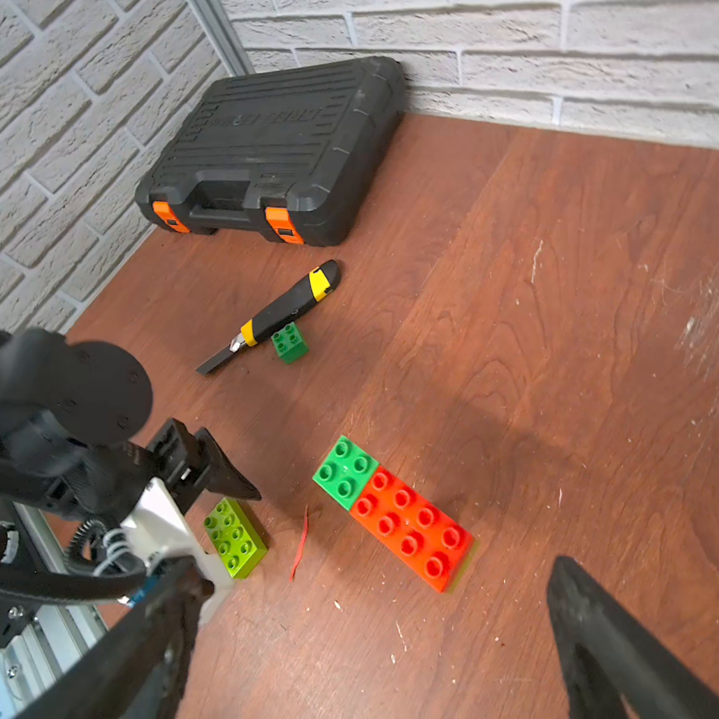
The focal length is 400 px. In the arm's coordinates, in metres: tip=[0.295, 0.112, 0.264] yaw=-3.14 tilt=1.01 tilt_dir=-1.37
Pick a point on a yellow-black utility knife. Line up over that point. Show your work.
Yellow-black utility knife: at (281, 311)
Going straight down, the gripper lands at: (455, 591)
Gap right in the picture ≈ -0.196 m
Gap up in the picture ≈ 0.273 m
Picture right, in the arm's axes = (cos(yaw), sin(yaw)) = (cos(-3.14), sin(-3.14)) = (-1.000, -0.002)
Picture up, in the arm's axes = (-sin(yaw), cos(yaw)) = (0.002, -1.000)
Move = gap right × picture right + gap up × picture up = -0.196 × (-1.000, -0.002) + 0.273 × (0.002, -1.000) = (0.197, -0.273) m
New position = tip + move = (0.295, 0.112) + (0.197, -0.273) = (0.492, -0.161) m
Distance to move = √(0.197² + (-0.273)²) = 0.337 m
Already lined up (within 0.02 m)? 0.337 ≥ 0.02, so no
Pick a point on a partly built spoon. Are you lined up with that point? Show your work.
Partly built spoon: at (399, 522)
Going straight down, the gripper lands at: (455, 591)
Gap right in the picture ≈ -0.026 m
Gap up in the picture ≈ 0.031 m
Picture right, in the arm's axes = (cos(yaw), sin(yaw)) = (cos(-3.14), sin(-3.14)) = (-1.000, -0.002)
Picture up, in the arm's axes = (-sin(yaw), cos(yaw)) = (0.002, -1.000)
Move = gap right × picture right + gap up × picture up = -0.026 × (-1.000, -0.002) + 0.031 × (0.002, -1.000) = (0.026, -0.031) m
New position = tip + move = (0.295, 0.112) + (0.026, -0.031) = (0.321, 0.081) m
Distance to move = √(0.026² + (-0.031)²) = 0.040 m
Lined up (within 0.02 m)? 0.040 ≥ 0.02, so no
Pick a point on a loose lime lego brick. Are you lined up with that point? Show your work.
Loose lime lego brick: at (235, 536)
Going straight down, the gripper lands at: (455, 591)
Gap right in the picture ≈ -0.211 m
Gap up in the picture ≈ 0.042 m
Picture right, in the arm's axes = (cos(yaw), sin(yaw)) = (cos(-3.14), sin(-3.14)) = (-1.000, -0.002)
Picture up, in the arm's axes = (-sin(yaw), cos(yaw)) = (0.002, -1.000)
Move = gap right × picture right + gap up × picture up = -0.211 × (-1.000, -0.002) + 0.042 × (0.002, -1.000) = (0.211, -0.042) m
New position = tip + move = (0.295, 0.112) + (0.211, -0.042) = (0.506, 0.070) m
Distance to move = √(0.211² + (-0.042)²) = 0.215 m
Lined up (within 0.02 m)? 0.215 ≥ 0.02, so no
